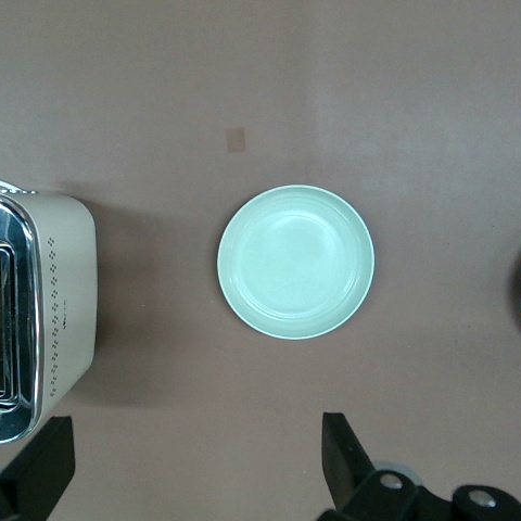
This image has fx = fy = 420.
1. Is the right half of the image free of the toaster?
yes
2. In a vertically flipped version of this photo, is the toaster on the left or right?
left
